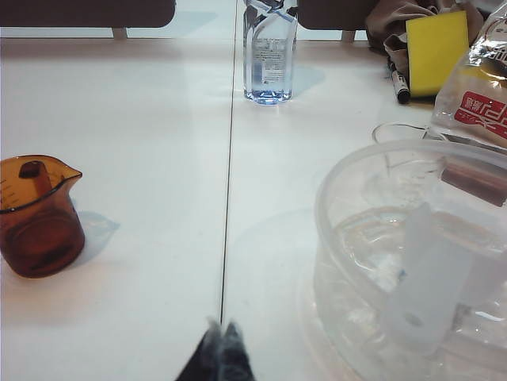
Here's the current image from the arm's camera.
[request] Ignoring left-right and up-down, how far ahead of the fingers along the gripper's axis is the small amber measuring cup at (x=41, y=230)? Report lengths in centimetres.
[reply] roughly 11.1 cm
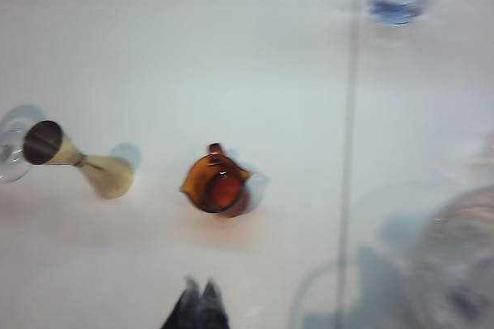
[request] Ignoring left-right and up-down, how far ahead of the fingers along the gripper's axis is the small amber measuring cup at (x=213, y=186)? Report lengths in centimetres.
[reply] roughly 26.9 cm
